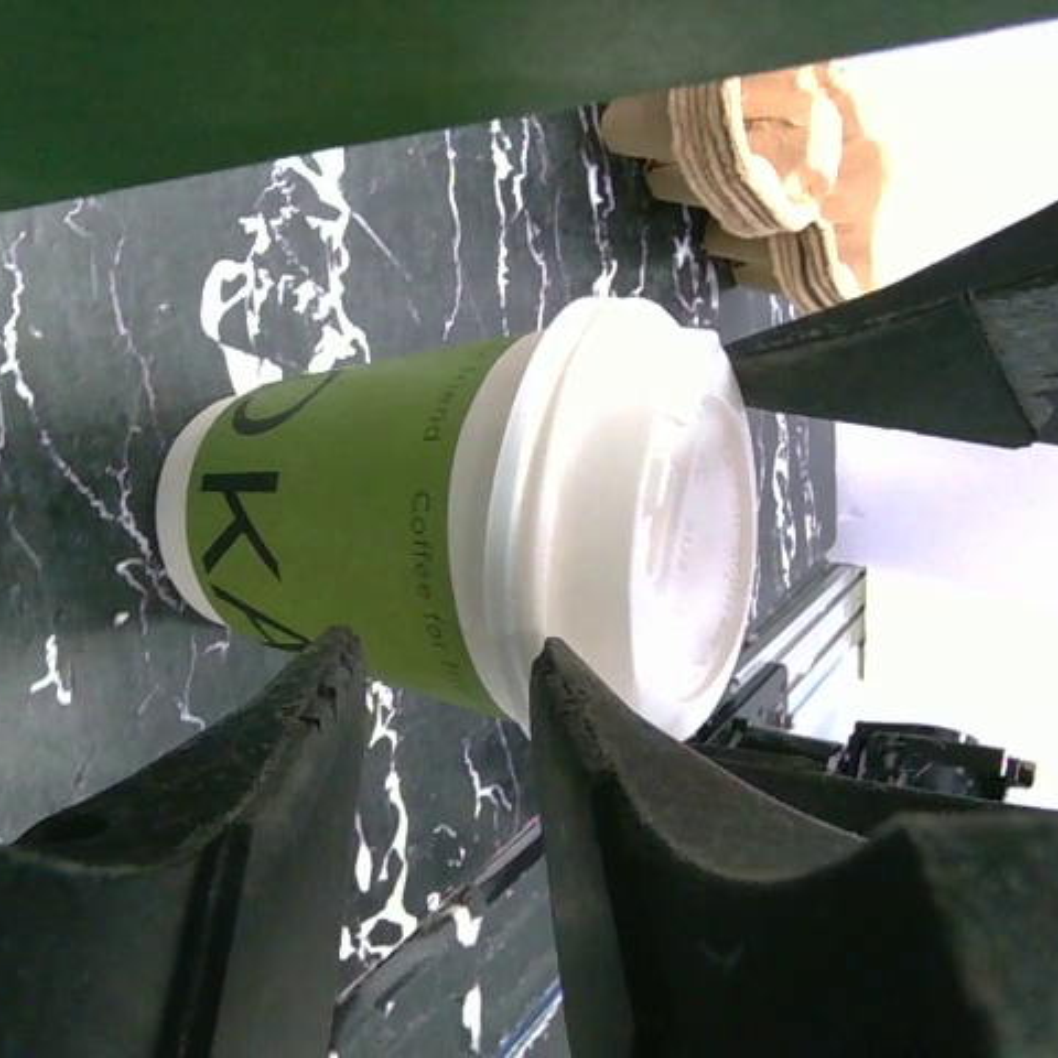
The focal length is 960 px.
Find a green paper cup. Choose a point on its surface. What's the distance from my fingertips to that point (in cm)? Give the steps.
Where the fingertips would meet: pixel (443, 651), depth ≈ 14.9 cm
Green paper cup: pixel (479, 497), depth ≈ 15.2 cm
Forward = object depth - fingertip depth = 15.2 - 14.9 = 0.3 cm
Right of the fingertips ≈ 0.6 cm
Down from the fingertips ≈ -2.4 cm
Straight-line distance = sqrt(forward^2 + right^2 + down^2) = sqrt(0.3^2 + 0.6^2 + (-2.4)^2) = 2.5 cm
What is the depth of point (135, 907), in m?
0.047
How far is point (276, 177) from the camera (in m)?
0.247
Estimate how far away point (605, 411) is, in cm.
15.3
